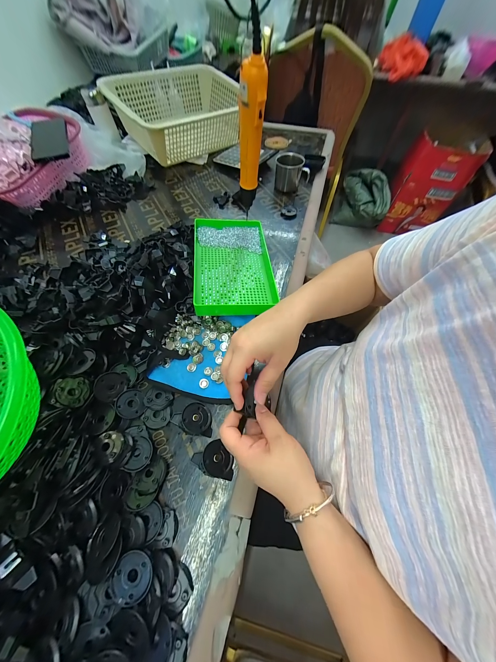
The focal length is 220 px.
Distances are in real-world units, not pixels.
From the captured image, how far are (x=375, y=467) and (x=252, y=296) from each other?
0.999 feet

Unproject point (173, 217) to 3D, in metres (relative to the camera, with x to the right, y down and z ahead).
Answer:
(-0.188, -0.288, 0.554)

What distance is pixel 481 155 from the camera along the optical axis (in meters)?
0.997

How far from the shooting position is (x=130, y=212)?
1.838 ft

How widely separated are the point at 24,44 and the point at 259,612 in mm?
1867

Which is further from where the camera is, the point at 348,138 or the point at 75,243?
the point at 348,138

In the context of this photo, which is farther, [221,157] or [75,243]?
[221,157]

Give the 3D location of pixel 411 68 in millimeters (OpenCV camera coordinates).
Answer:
(668, -1076, 895)

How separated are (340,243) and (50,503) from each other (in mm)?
1600

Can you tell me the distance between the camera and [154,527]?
263mm

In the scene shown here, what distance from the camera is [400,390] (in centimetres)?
21.7

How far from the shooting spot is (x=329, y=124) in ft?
2.888

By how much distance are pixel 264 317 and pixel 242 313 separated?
0.394 feet

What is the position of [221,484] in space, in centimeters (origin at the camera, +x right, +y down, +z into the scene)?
(-3.6, 20.8, 29.5)

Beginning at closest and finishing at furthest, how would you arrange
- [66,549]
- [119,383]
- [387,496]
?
[387,496], [66,549], [119,383]

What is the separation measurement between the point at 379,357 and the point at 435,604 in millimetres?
190

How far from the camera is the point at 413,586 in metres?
0.173

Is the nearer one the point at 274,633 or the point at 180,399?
the point at 180,399

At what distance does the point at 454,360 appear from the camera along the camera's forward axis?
18.9 cm

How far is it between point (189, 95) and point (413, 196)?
1191mm

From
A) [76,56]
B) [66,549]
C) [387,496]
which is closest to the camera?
[387,496]

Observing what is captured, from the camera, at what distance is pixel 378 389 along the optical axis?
238 mm

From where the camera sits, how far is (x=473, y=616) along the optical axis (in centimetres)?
13.7
